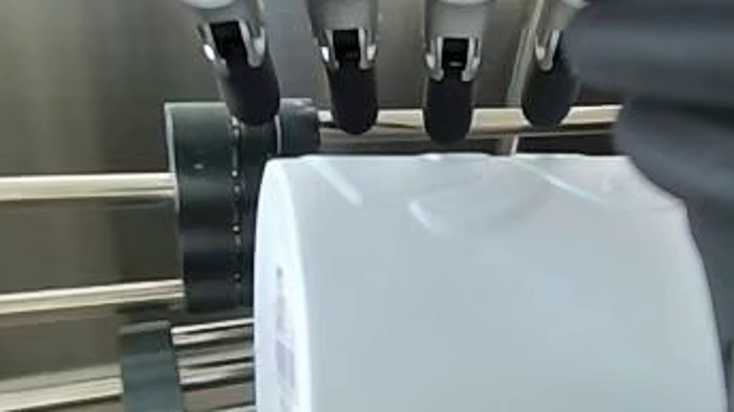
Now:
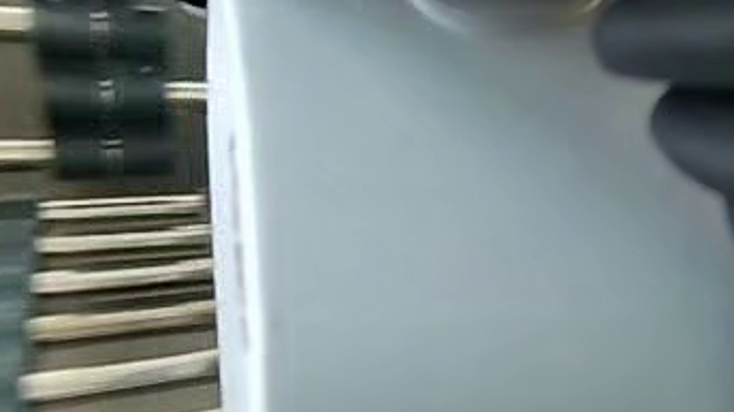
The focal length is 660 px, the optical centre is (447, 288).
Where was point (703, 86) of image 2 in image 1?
on the gripper
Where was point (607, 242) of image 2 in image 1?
out of view
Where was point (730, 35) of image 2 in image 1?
on the gripper
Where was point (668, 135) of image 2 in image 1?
on the gripper
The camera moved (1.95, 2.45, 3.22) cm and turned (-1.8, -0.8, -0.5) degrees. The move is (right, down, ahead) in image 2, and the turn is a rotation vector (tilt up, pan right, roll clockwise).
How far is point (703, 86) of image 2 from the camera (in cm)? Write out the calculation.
Same point in image 1: it moves with the camera, so can't triangulate
Depth ≈ 5.8 cm
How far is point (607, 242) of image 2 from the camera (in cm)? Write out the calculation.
Same point in image 1: out of view, so can't triangulate
Depth ≈ 6.8 cm
